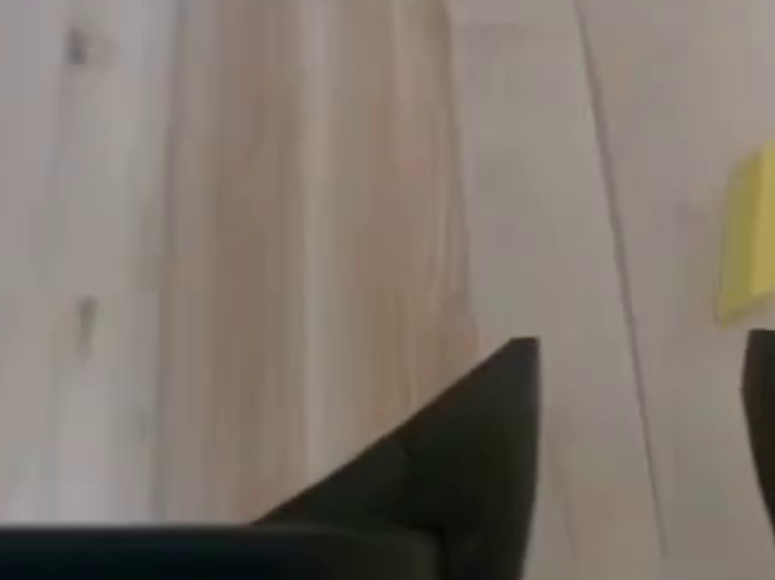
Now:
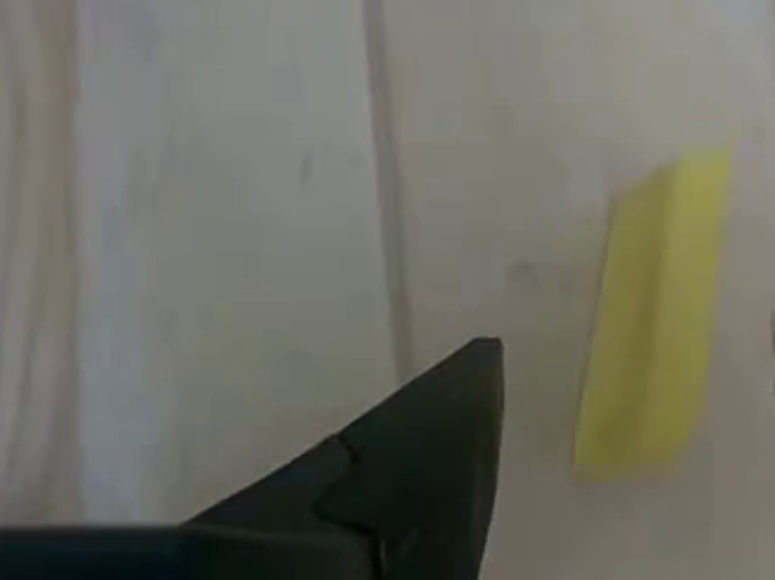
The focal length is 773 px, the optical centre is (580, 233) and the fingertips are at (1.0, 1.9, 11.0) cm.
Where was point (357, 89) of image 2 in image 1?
[588, 117]
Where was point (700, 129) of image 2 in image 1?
out of view
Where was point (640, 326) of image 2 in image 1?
[751, 240]
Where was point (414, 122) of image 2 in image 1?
[619, 132]
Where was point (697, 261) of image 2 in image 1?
out of view
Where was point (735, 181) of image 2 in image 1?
out of view
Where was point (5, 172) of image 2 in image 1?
[433, 166]
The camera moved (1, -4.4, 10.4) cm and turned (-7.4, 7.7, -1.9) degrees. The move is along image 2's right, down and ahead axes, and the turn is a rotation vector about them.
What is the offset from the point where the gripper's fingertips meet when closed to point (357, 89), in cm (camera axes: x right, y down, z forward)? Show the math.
In image 1: (588, 117)
Lens distortion: small
Without the rotation = (588, 117) rotated by (7.4, -7.7, 1.9) degrees = (488, 9)
Parallax in x = 488 - 357 = 131 px
Pixels from centre = 488 - 580 = -92 px
Depth = (focal length · move right - pixels from centre · move ahead) / parallax = (773 · 1 - (-92) · 10.4) / 131 = (773 - (-956.8)) / 131 = 1729.8 / 131 = 13.2 cm
Right of the camera = (x - centre x) · depth / focal length = (357 - 580) · 13.2 / 773 = -3.8 cm
Down from the camera = (y - centre y) · depth / focal length = (89 - 233) · 13.2 / 773 = -2.5 cm
Offset = (right, down, depth) - fingertips = (-3.8, -2.5, 13.2) - (1.0, 1.9, 11.0) = (-4.8, -4.4, 2.2) cm
Is that point where the fingertips would close? no
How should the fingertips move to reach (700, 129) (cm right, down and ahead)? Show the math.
In image 1: out of view, so can't triangulate
Estimated depth ≈ 16.3 cm
Right of the camera = (x - centre x) · depth / focal length = (700 - 580) · 16.3 / 773 = 2.5 cm
Down from the camera = (y - centre y) · depth / focal length = (129 - 233) · 16.3 / 773 = -2.2 cm
Offset = (right, down, depth) - fingertips = (2.5, -2.2, 16.3) - (1.0, 1.9, 11.0) = (1.5, -4.1, 5.3) cm
Is that point where the fingertips would close? no
